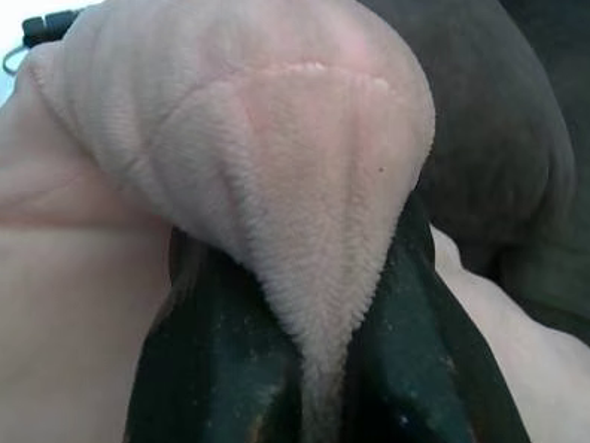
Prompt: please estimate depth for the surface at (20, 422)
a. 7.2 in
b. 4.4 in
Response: b. 4.4 in

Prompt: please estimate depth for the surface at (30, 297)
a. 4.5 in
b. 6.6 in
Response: a. 4.5 in

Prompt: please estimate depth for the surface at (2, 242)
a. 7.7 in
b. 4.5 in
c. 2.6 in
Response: b. 4.5 in

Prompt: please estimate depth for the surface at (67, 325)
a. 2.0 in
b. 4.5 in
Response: b. 4.5 in

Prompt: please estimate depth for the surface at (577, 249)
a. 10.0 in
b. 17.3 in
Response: b. 17.3 in

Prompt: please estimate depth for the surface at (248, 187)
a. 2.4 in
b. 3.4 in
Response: a. 2.4 in

